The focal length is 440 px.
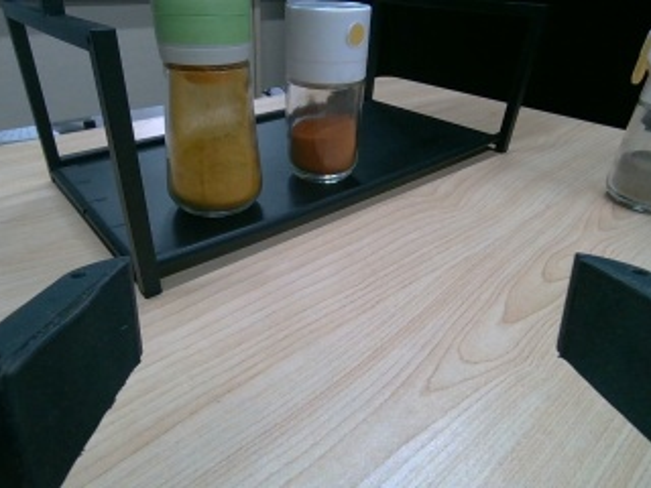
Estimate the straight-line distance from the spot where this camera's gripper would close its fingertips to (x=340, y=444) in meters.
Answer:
0.104

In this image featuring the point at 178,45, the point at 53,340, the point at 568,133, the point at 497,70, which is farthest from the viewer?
the point at 497,70

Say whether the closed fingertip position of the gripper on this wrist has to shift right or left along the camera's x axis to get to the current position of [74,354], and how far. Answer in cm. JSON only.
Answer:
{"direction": "left", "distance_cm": 4.3}

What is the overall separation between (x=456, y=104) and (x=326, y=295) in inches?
19.37

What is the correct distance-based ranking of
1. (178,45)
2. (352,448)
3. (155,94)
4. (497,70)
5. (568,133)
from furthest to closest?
(155,94) → (497,70) → (568,133) → (178,45) → (352,448)

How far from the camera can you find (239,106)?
0.925ft

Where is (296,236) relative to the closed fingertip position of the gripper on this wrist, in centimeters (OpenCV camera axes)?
(-2.5, -1.3, 20.9)

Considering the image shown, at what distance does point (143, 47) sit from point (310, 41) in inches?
57.40

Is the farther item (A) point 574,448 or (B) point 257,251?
(B) point 257,251

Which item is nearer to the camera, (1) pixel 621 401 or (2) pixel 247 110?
(1) pixel 621 401

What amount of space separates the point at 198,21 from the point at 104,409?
227 millimetres

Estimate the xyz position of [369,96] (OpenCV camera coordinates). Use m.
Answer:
(0.058, -0.200, 0.604)

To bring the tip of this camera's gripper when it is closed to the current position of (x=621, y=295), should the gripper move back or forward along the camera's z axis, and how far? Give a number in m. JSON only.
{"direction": "back", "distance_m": 0.034}

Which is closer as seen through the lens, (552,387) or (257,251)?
(552,387)

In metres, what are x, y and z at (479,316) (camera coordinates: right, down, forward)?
(0.088, 0.041, 0.258)

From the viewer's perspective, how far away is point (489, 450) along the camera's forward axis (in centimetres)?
18.7

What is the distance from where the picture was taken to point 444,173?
0.433 metres

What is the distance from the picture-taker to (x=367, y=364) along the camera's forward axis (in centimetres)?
22.3

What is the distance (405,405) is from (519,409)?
0.170ft

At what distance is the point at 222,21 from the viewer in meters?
0.247

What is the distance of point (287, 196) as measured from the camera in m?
0.351

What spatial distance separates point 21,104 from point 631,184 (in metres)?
1.622

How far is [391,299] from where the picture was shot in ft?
0.876

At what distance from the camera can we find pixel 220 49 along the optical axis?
25.4cm

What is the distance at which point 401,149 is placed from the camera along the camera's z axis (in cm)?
44.6

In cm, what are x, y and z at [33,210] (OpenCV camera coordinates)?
(-23.3, -2.7, 33.8)

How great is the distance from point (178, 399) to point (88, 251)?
15.2 cm
